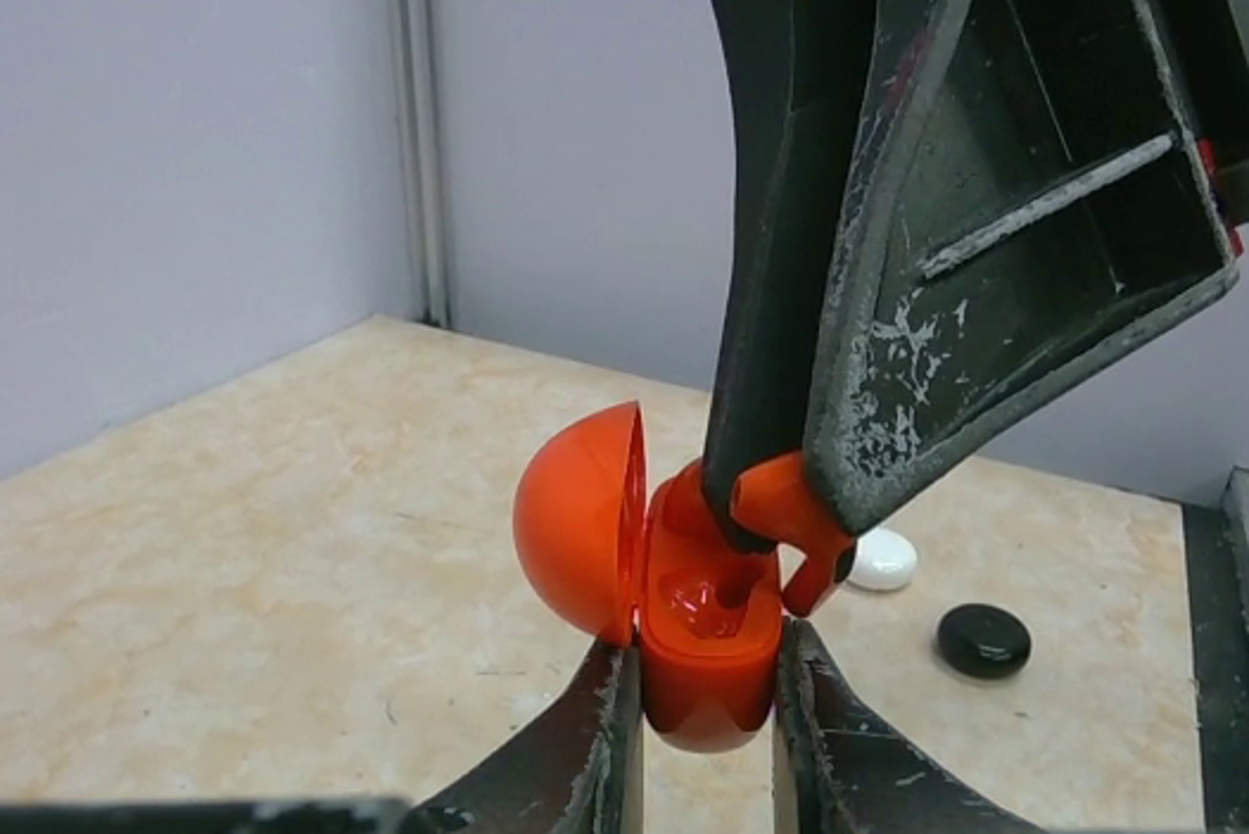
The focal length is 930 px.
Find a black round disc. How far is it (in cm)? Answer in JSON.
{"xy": [979, 640], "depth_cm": 48.3}
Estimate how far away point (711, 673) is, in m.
0.124
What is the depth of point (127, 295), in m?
0.624
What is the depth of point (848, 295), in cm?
11.3
